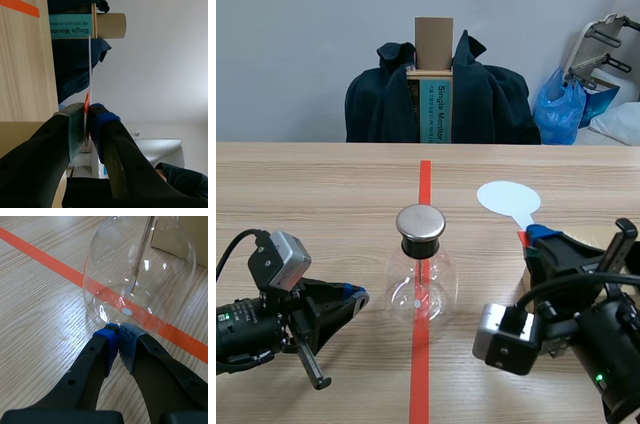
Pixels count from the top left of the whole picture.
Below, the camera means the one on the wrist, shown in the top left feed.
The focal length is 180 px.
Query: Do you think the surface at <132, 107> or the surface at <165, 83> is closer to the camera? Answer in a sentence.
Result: The closer one is the surface at <165, 83>.
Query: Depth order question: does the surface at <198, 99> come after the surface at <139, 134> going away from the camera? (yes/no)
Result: No.
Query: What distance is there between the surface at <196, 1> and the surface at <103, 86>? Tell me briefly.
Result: Estimated: 3.2 ft.
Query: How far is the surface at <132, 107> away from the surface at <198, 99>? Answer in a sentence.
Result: They're about 2.2 ft apart.
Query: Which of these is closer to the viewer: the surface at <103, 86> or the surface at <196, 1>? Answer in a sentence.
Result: The surface at <196, 1> is nearer the lens.
